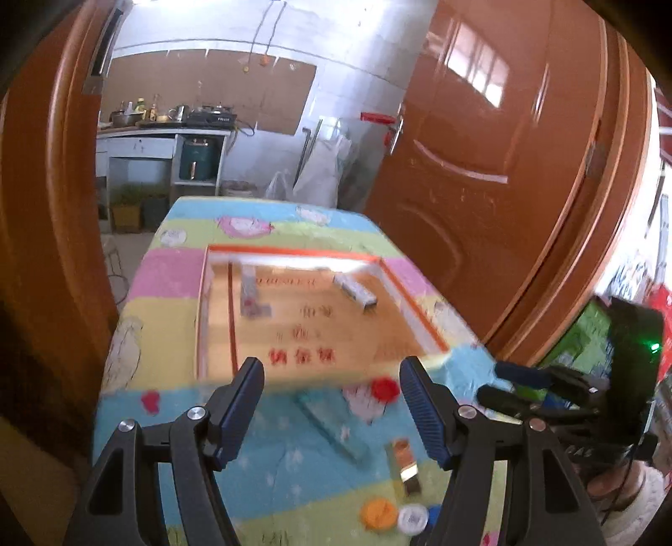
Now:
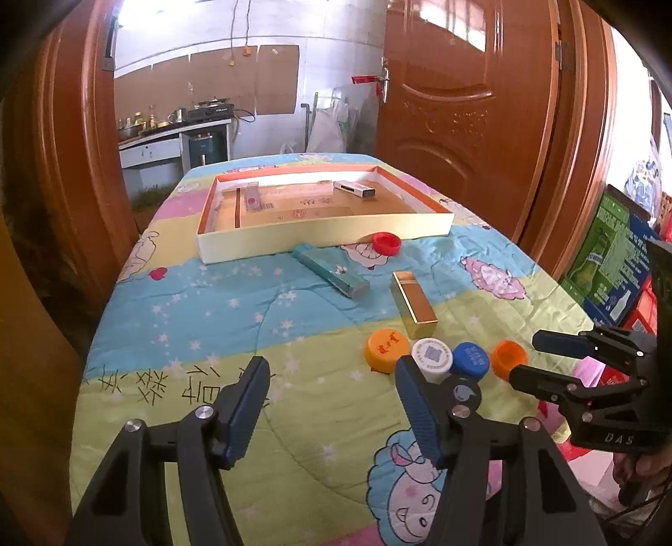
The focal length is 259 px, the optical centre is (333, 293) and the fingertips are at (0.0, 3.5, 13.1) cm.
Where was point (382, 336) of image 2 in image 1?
[376, 507]
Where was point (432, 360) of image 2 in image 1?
[413, 522]
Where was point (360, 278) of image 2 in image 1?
[362, 445]
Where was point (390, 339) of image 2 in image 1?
[383, 510]
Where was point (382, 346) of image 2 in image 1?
[377, 517]
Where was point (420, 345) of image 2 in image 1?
[405, 512]
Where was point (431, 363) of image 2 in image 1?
[411, 526]
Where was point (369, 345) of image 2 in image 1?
[366, 516]
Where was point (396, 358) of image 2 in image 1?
[386, 525]
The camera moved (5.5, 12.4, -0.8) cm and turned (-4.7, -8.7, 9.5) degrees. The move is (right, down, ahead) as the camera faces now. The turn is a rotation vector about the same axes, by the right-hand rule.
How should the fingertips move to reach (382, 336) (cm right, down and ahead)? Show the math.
In image 1: (376, 507)
Lens distortion: too large to triangulate
Depth by eye ≈ 16.7 cm
Right of the camera = (x - centre x) · depth / focal length = (382 - 333) · 16.7 / 259 = 3.2 cm
Down from the camera = (y - centre y) · depth / focal length = (336 - 293) · 16.7 / 259 = 2.8 cm
Offset = (right, down, depth) - fingertips = (3.2, 2.8, 16.7) - (0.0, 3.5, 13.1) = (3.2, -0.7, 3.6) cm
Between the fingers? no
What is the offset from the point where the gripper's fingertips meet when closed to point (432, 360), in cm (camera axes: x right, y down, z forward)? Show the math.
In image 1: (413, 522)
Lens distortion: too large to triangulate
Depth by eye ≈ 15.2 cm
Right of the camera ≈ 6.3 cm
Down from the camera ≈ 4.3 cm
Offset = (right, down, depth) - fingertips = (6.3, 4.3, 15.2) - (0.0, 3.5, 13.1) = (6.3, 0.8, 2.1) cm
Between the fingers? no
